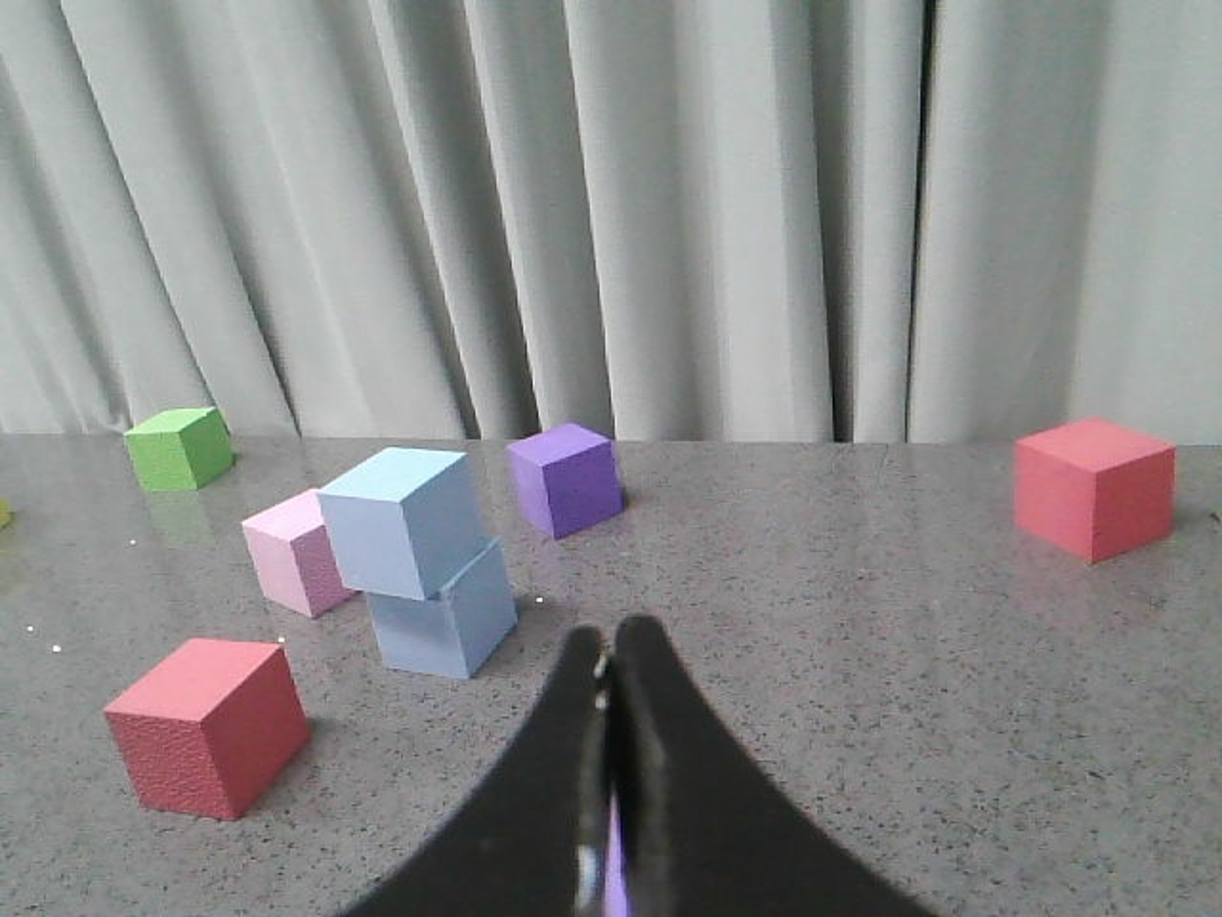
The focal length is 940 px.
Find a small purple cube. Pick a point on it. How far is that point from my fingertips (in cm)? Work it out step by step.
Where the fingertips would meet: pixel (629, 694), depth ≈ 11.7 cm
Small purple cube: pixel (566, 476), depth ≈ 67.7 cm
Ahead = object depth - fingertip depth = 67.7 - 11.7 = 56.0 cm
Right of the fingertips ≈ -3.1 cm
Down from the fingertips ≈ -0.3 cm
Total distance = √(ahead² + right² + down²) = √(56.0² + (-3.1)² + (-0.3)²) = 56.1 cm
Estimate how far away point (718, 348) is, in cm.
81.0
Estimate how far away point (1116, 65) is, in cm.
62.8
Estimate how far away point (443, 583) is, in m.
0.52
